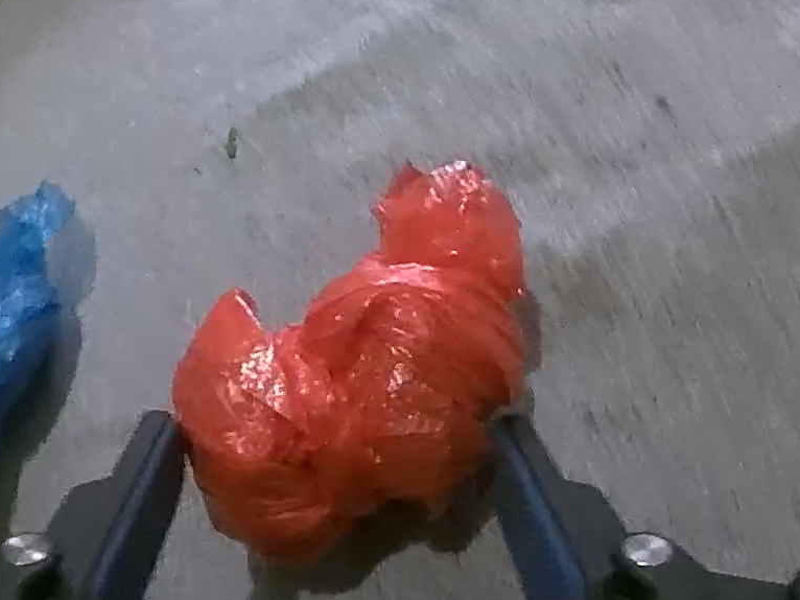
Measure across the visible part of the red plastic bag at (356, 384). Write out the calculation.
Actual span ≈ 7.6 cm
Edges: (204, 493), (521, 267)
Span in the image = √((521 − 204)² + (493 − 267)²) = 389 px
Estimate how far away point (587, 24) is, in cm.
16.6
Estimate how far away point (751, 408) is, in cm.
10.8
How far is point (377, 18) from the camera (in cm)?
20.8
